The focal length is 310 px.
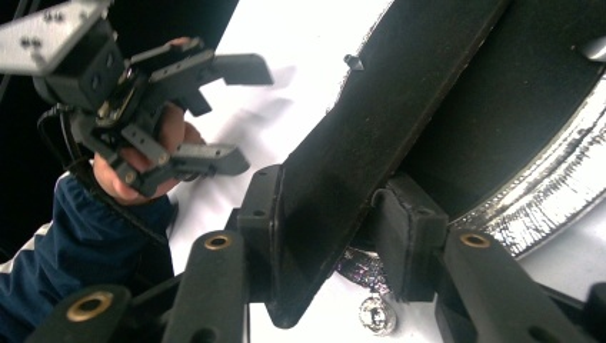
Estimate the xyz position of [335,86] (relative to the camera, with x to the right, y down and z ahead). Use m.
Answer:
(0.020, -0.051, 0.187)

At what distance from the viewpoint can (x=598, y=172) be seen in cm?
7.9

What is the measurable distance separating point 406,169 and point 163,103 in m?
0.188

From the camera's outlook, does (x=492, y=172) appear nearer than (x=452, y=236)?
No

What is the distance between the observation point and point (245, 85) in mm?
241

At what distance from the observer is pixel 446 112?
0.108 meters

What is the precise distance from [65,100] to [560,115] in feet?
0.799

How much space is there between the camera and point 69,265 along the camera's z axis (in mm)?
297

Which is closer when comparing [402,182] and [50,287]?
[402,182]

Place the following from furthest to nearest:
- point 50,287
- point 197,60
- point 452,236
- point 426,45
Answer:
point 50,287 > point 197,60 > point 426,45 > point 452,236

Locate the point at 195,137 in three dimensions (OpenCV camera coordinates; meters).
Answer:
(-0.088, -0.027, 0.253)

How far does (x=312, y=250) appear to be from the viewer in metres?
0.090

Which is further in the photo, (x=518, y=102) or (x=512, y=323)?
(x=518, y=102)

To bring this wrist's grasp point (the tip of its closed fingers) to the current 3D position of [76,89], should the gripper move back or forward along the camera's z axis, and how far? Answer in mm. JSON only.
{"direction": "forward", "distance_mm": 63}

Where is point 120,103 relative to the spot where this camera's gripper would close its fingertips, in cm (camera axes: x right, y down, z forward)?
(-12.7, -5.1, 8.9)

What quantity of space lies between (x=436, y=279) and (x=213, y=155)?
5.91 inches

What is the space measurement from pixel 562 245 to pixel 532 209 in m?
0.011

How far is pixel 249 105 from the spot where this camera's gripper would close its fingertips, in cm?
19.5

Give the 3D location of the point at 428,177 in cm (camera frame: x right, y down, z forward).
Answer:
(3.9, 0.2, 9.5)

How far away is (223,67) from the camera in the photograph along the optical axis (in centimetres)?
22.9

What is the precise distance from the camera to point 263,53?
0.306 meters

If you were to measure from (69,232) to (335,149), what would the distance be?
30.8 centimetres

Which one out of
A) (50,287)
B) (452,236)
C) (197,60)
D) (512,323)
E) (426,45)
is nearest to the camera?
(512,323)

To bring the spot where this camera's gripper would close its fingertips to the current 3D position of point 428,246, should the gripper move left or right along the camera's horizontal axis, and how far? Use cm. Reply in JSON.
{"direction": "right", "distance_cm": 1.9}

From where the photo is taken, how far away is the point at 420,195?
7.7 centimetres

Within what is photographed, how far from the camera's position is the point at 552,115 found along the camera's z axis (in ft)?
0.298

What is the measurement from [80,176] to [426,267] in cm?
27.5
